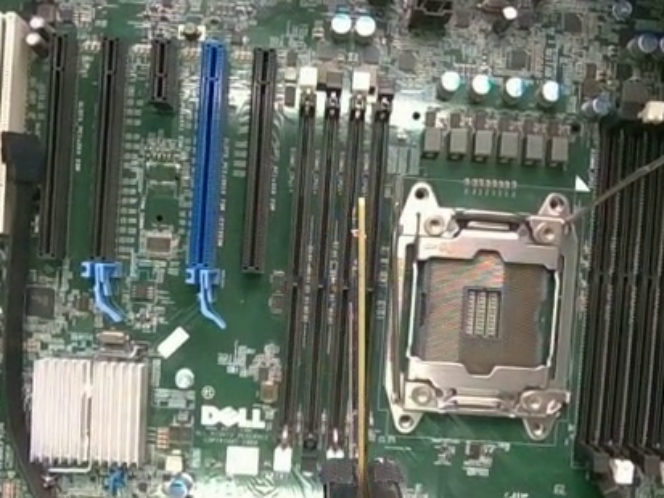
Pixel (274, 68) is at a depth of 260 mm.
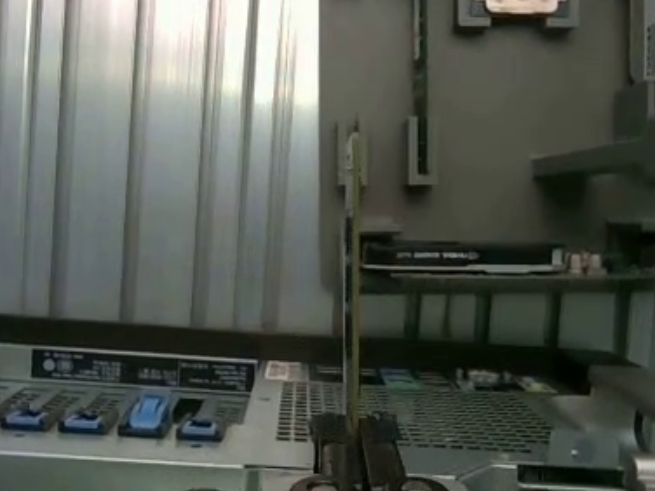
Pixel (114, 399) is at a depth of 337 mm.
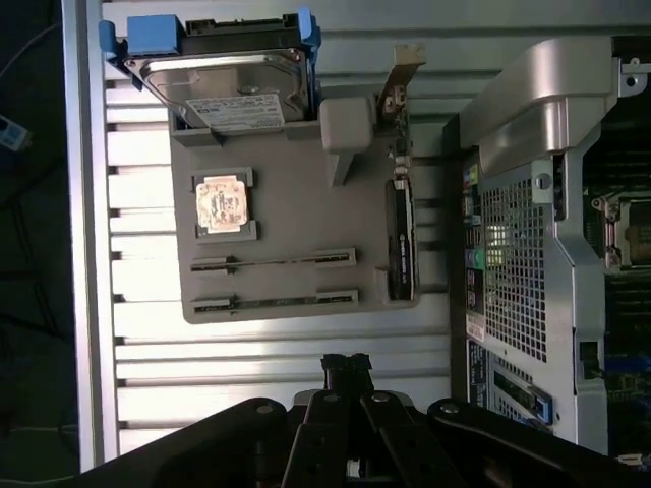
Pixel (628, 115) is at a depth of 329 mm.
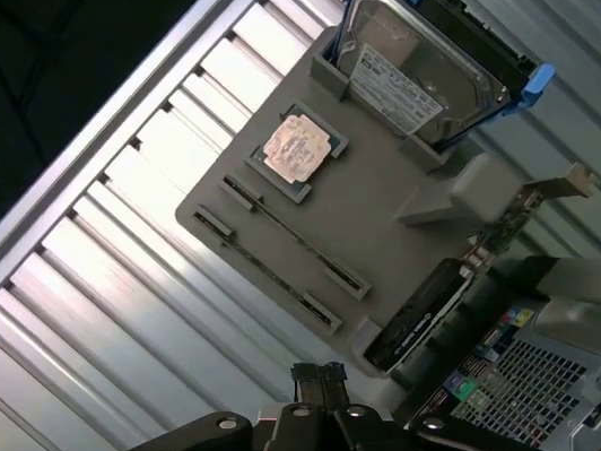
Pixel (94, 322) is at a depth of 365 mm.
